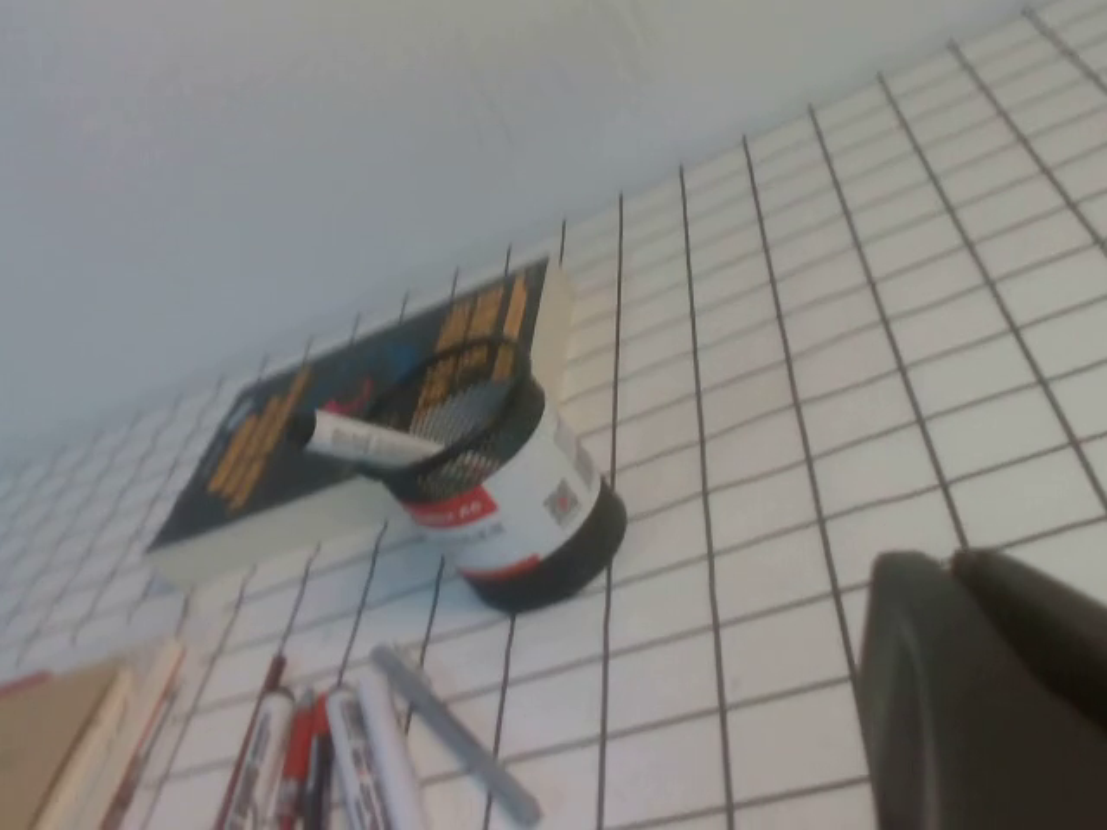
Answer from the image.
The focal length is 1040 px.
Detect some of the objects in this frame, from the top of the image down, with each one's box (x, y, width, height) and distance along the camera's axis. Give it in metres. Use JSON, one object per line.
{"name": "black mesh pen holder", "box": [362, 337, 264, 275], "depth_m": 0.436}
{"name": "white marker", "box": [285, 410, 158, 57], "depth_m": 0.416}
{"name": "gray pen", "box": [370, 645, 171, 182], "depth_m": 0.463}
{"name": "brown notebook", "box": [0, 662, 121, 168], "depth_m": 0.552}
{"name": "white marker", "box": [358, 669, 71, 161], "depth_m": 0.414}
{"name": "white marker", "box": [327, 686, 67, 144], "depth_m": 0.435}
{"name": "white marker", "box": [223, 688, 73, 142], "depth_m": 0.471}
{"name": "red pen", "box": [275, 690, 40, 140], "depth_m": 0.449}
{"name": "black pen", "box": [303, 695, 31, 135], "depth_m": 0.435}

